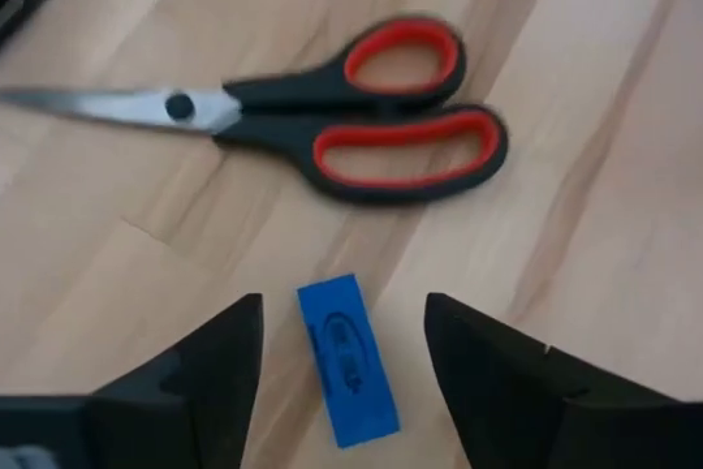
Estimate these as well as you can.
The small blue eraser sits 3 cm from the gripper's fingertips.
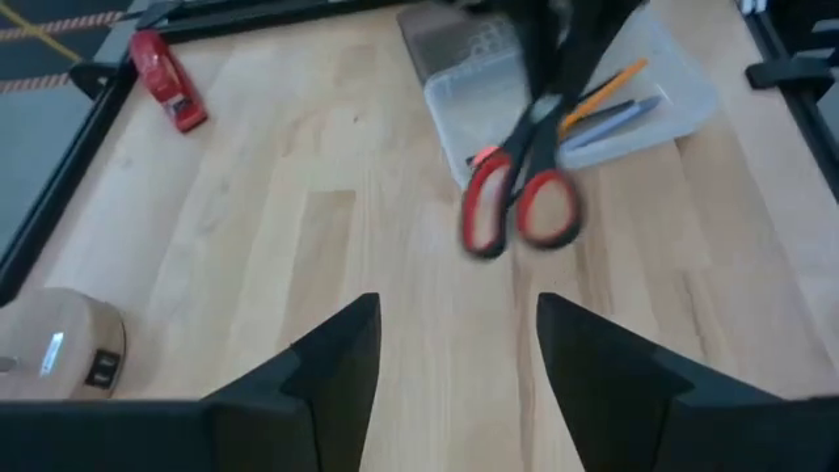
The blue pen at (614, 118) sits 33 cm from the gripper's fingertips.
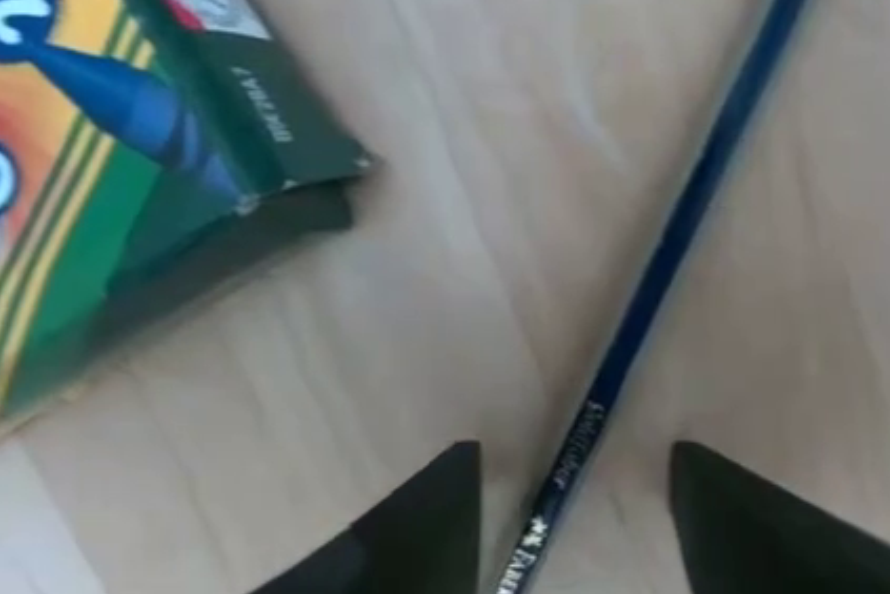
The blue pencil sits 4 cm from the gripper's fingertips.
